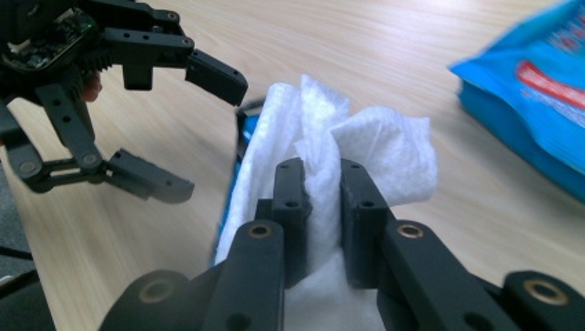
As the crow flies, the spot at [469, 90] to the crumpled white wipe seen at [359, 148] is 14.5 cm.
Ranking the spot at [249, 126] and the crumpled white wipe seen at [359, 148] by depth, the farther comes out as the spot at [249, 126].
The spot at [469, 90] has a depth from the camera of 19.6 cm.
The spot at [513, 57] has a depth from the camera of 17.8 cm.
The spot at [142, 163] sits 14.5 cm from the camera.
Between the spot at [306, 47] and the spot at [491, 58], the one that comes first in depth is the spot at [491, 58].
